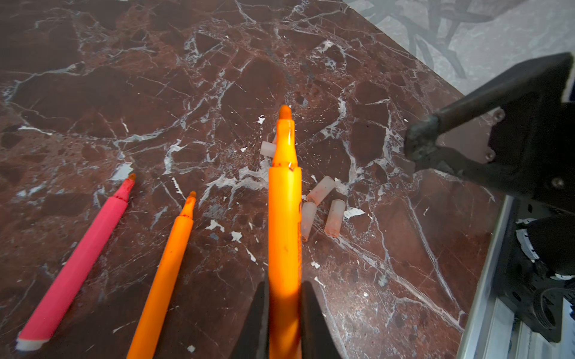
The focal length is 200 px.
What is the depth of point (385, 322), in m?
0.19
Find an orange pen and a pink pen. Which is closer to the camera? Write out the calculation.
Orange pen: pixel (284, 236), depth ≈ 8.5 cm
Pink pen: pixel (69, 284), depth ≈ 14.2 cm
Depths: 8.5 < 14.2
Closer: orange pen
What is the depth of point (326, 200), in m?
0.23
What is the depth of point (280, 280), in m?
0.08
